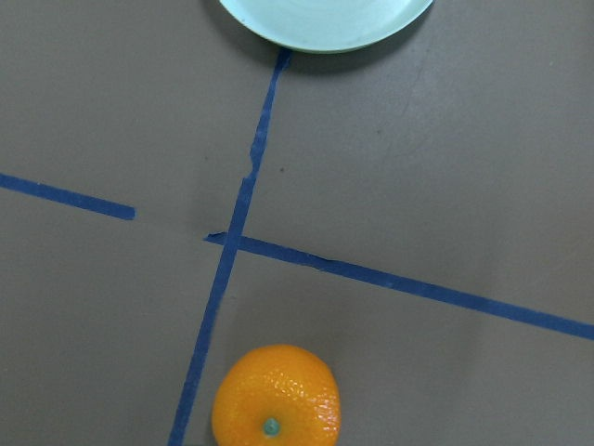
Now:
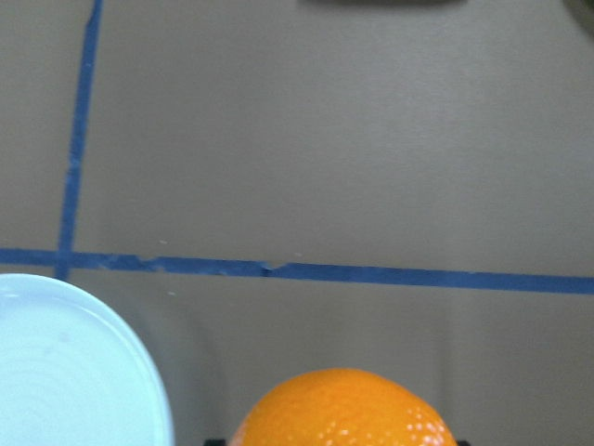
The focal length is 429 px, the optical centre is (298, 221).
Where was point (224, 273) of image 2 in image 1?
out of view
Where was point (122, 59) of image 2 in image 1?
out of view
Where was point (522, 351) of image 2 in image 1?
[59, 252]
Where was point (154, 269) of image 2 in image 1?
out of view
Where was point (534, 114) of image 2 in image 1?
[133, 66]
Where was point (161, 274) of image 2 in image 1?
out of view
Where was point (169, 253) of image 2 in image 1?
out of view
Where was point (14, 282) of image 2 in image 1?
out of view
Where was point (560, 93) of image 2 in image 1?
[160, 52]
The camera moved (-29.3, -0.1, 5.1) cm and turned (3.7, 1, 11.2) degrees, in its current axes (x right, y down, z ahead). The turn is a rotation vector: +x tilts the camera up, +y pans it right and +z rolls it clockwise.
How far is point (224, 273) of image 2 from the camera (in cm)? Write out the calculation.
Same point in image 1: out of view, so can't triangulate
Depth by eye: about 26.5 cm
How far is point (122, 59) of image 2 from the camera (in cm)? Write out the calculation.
Same point in image 1: out of view, so can't triangulate
Depth by eye: about 29.2 cm
